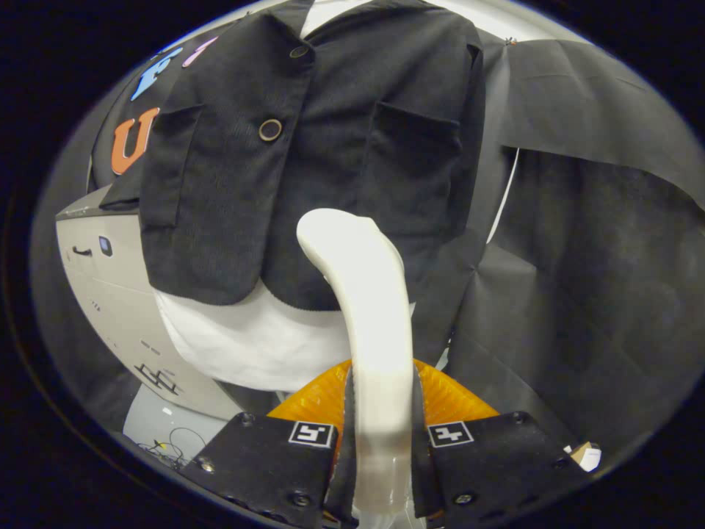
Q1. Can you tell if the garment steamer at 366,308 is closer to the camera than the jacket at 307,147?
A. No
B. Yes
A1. B

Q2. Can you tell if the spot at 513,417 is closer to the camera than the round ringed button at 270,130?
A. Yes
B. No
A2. A

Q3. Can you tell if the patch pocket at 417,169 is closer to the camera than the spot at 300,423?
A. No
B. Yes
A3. A

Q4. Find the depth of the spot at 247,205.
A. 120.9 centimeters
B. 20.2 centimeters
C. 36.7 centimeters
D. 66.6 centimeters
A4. B

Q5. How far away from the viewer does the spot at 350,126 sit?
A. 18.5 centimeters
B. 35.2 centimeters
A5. A

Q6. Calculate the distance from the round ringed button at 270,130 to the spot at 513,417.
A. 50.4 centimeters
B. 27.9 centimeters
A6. B

